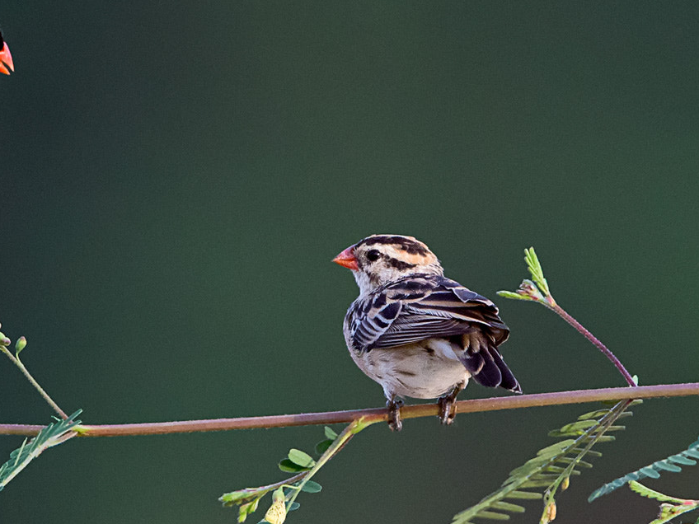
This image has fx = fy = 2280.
From the viewpoint of this photo, the brown female bird at (419, 325) is 0.95 meters away.
